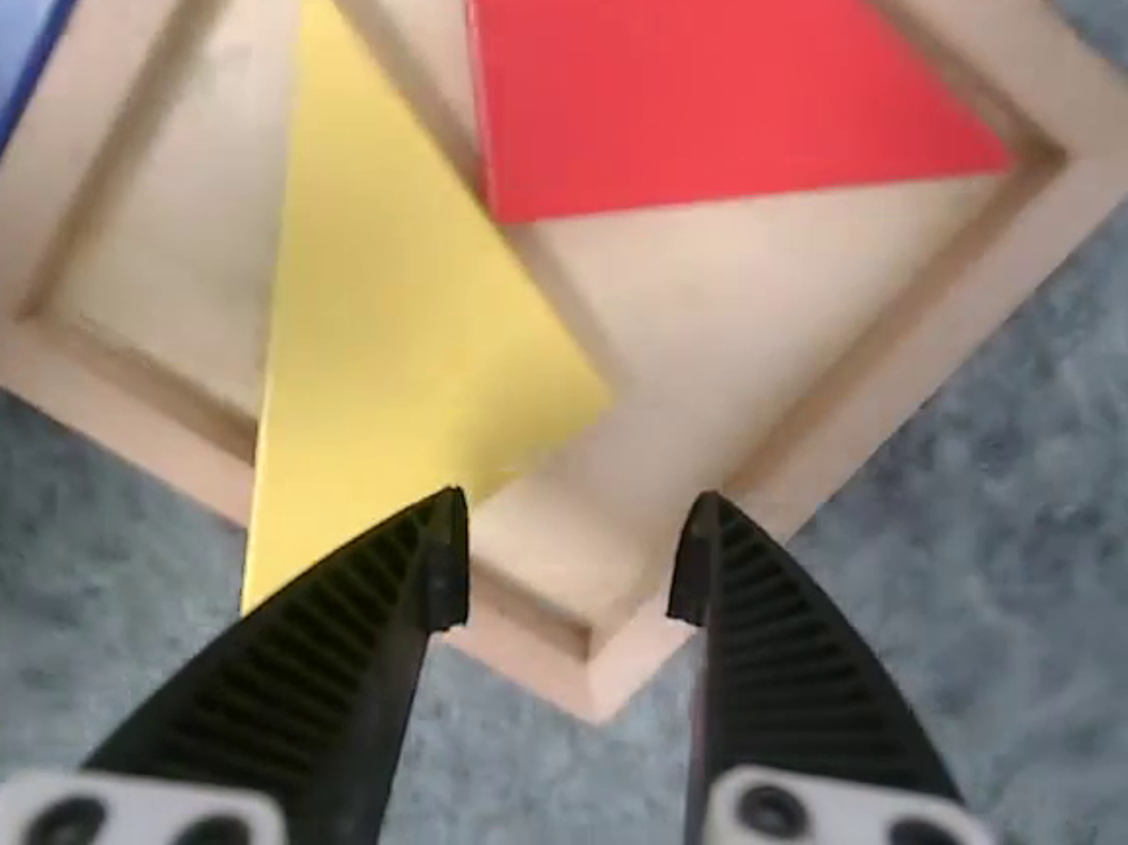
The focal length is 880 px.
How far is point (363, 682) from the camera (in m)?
0.094
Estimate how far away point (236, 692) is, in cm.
9.0
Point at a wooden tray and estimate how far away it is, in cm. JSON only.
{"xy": [770, 333], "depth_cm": 13.6}
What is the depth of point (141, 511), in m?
0.152
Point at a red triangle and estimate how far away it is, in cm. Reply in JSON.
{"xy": [671, 55], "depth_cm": 12.1}
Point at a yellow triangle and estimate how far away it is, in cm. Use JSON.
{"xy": [423, 368], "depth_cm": 13.7}
